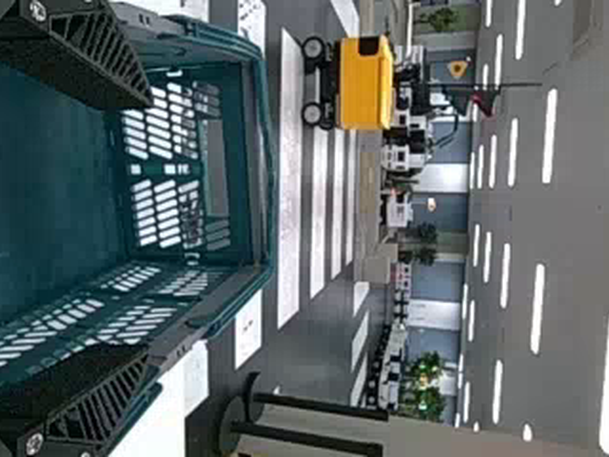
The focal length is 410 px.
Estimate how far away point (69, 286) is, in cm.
34.7
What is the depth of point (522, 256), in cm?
678.6
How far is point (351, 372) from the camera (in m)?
6.730
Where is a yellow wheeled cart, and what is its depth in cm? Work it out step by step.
Location: (353, 61)
Edge pixels: (348, 39), (348, 128)
Span in the image = 128 - 39 = 89 px
True span ≈ 70.9 cm
Depth = focal length · true span / span in the image = 410 · 70.9 / 89 = 326.6 cm
